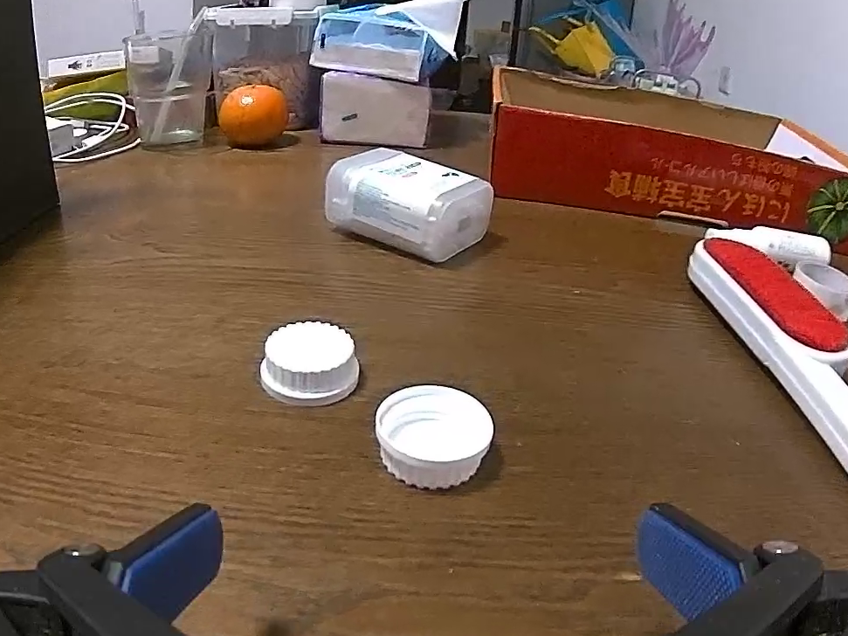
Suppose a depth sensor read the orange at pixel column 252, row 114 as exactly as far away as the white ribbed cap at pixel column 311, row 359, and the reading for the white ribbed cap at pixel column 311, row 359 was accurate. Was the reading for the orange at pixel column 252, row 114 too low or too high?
too low
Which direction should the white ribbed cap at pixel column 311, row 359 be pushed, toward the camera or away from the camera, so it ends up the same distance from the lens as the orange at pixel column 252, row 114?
away from the camera
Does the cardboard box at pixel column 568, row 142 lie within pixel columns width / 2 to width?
yes
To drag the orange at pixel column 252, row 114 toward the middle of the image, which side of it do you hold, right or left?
right
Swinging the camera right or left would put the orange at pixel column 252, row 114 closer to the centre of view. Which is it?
left
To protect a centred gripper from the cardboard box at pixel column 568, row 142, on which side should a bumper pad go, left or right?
right
